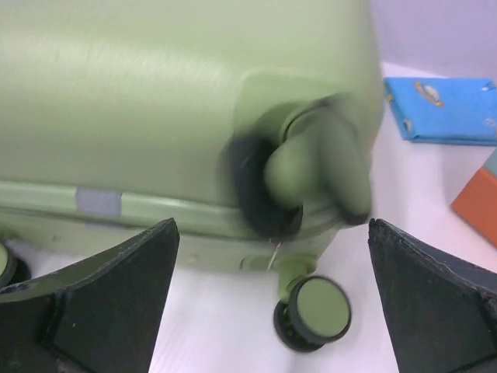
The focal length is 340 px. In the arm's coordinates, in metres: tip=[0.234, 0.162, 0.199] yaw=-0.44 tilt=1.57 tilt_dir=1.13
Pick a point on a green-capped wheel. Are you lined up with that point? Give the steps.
Green-capped wheel: at (320, 310)
Where the gripper would land if it went straight down: (261, 343)
Offset right in the image ≈ 0.045 m
Offset up in the image ≈ 0.011 m
Image right, in the arm's axes = (cos(yaw), sin(yaw)) = (cos(-0.44), sin(-0.44)) = (0.905, -0.426)
Image up, in the arm's axes = (-sin(yaw), cos(yaw)) = (0.426, 0.905)
Move = offset right × image right + offset up × image up = 0.045 × (0.905, -0.426) + 0.011 × (0.426, 0.905) = (0.045, -0.009) m
Target = tip + move = (0.234, 0.162) + (0.045, -0.009) = (0.279, 0.153) m
Distance to move = √(0.045² + (-0.009)²) = 0.046 m
Lined up (within 0.02 m)? 0.046 ≥ 0.02, so no
